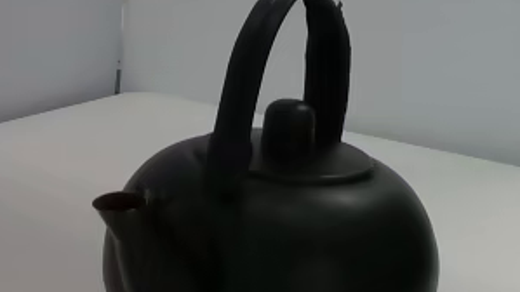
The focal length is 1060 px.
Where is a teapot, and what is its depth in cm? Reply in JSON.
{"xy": [273, 252], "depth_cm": 37.4}
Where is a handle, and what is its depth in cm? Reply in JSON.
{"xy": [327, 47], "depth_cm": 45.0}
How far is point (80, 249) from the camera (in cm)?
54.3
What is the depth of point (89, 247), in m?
0.548
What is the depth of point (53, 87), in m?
0.853
